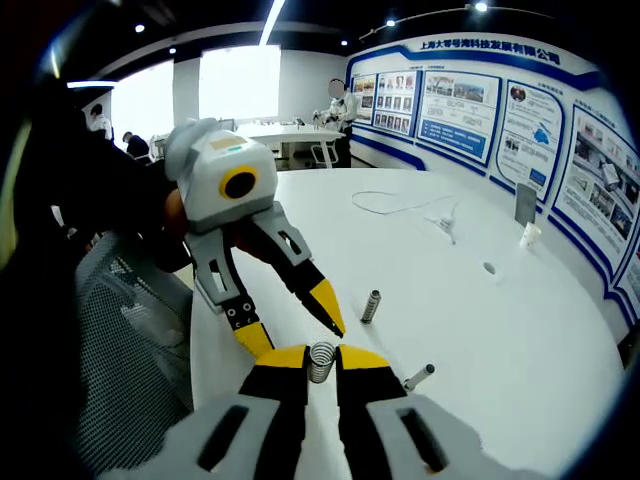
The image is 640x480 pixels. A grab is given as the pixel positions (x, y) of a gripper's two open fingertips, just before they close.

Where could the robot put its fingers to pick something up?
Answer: [[409, 367], [425, 389]]

